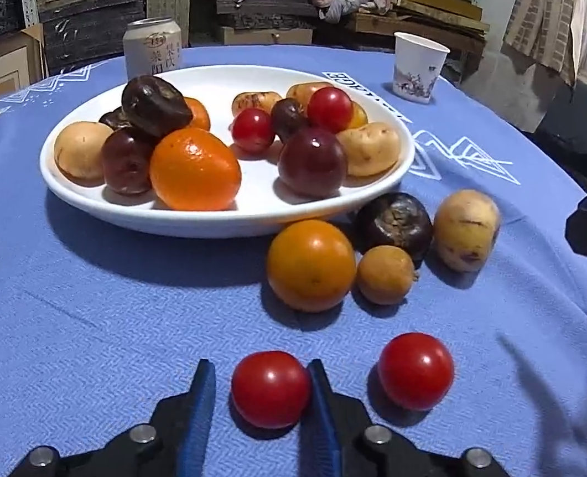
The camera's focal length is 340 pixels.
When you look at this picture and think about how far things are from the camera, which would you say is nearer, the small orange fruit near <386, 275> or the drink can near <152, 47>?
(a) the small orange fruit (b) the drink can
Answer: a
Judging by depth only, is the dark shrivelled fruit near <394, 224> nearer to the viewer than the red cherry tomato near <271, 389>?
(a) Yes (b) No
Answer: b
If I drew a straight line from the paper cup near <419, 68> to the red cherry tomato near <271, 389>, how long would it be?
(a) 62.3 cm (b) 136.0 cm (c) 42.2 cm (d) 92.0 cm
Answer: c
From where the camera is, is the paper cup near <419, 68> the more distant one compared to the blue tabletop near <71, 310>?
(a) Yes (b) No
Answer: a
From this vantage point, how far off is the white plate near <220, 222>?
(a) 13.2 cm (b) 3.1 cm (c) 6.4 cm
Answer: a
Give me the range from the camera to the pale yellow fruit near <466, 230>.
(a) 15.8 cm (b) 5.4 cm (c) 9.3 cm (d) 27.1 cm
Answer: a
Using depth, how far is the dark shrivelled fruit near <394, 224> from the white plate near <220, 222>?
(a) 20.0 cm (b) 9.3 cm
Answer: b
